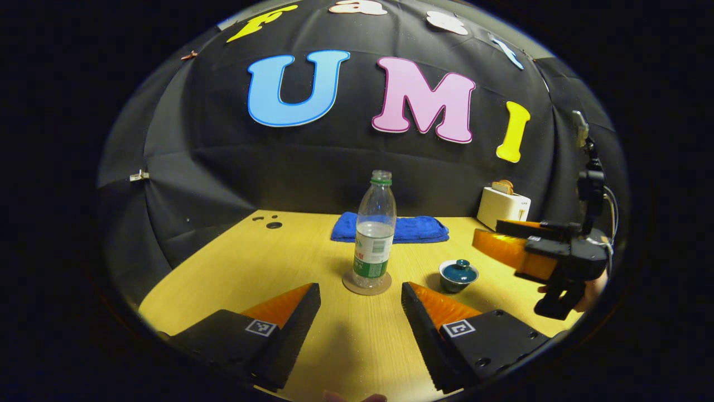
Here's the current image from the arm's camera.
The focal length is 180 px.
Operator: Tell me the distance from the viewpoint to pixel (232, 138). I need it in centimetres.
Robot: ~45.2 cm
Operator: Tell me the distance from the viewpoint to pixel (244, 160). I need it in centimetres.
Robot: ~49.3 cm
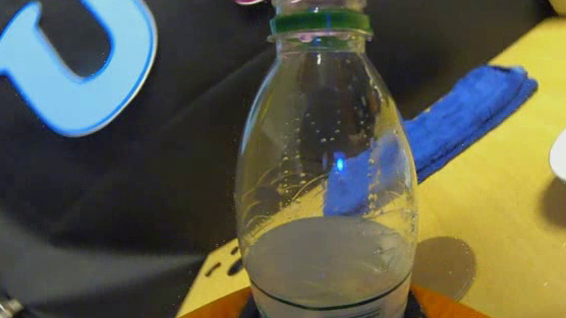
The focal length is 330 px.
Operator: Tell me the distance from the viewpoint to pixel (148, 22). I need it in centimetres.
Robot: ~41.0 cm
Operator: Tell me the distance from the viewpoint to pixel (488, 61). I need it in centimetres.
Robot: ~46.0 cm
